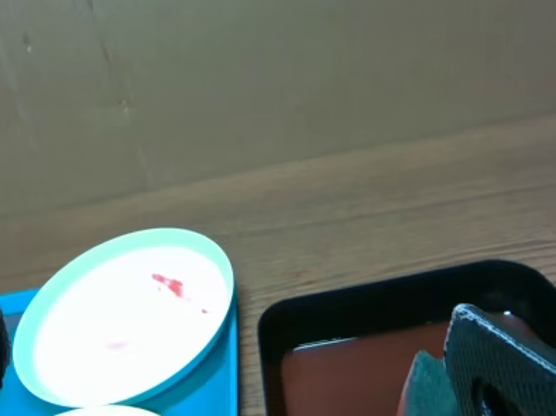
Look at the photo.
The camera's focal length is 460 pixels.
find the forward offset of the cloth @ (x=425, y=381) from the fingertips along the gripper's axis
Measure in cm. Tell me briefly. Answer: Around 11.0 cm forward.
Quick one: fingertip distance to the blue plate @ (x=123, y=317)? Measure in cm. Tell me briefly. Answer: approx 32.8 cm
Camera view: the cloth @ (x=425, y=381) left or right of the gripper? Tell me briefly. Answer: My answer: right.
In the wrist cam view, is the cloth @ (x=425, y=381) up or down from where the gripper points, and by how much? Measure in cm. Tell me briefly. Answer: 14.9 cm down.
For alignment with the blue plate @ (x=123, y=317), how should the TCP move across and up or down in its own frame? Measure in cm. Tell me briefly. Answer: Move the gripper 8.9 cm left and 21.6 cm down.
